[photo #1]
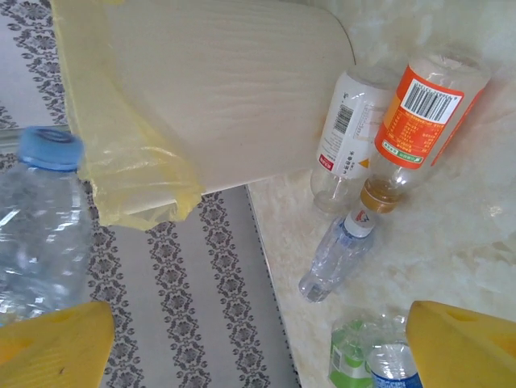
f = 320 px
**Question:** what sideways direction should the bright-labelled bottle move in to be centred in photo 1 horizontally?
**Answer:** Left

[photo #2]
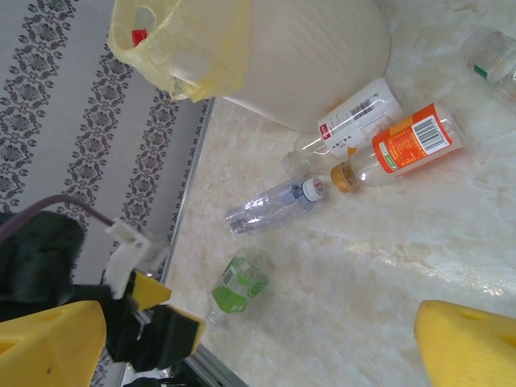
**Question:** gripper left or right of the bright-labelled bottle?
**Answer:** Left

